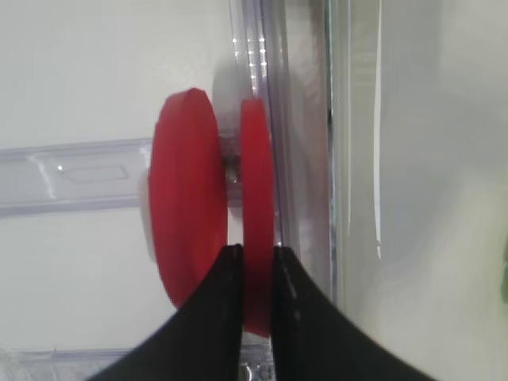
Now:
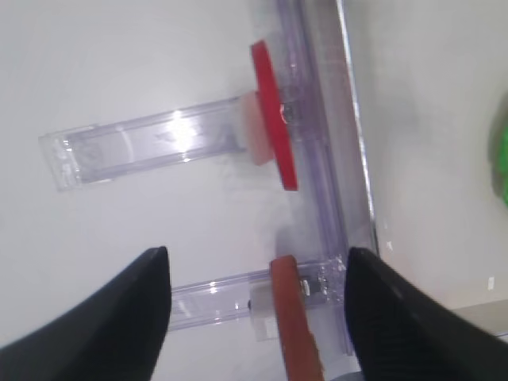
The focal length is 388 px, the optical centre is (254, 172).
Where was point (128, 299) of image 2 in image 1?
on the gripper
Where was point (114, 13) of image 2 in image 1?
out of view
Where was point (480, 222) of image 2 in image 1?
[479, 333]
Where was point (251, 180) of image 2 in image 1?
hidden
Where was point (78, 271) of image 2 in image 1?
out of view
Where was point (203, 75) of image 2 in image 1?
[125, 100]
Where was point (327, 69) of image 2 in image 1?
[301, 116]
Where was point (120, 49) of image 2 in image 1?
[7, 50]
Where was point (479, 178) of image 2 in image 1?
[489, 283]
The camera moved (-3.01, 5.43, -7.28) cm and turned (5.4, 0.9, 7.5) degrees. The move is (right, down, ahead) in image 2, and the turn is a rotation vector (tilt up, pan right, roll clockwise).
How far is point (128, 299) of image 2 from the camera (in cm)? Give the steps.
Match in image 1: it moves with the camera, so can't triangulate
Depth by eye ≈ 8.6 cm
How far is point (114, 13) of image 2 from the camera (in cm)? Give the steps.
Match in image 1: out of view, so can't triangulate
Depth by eye ≈ 23.7 cm
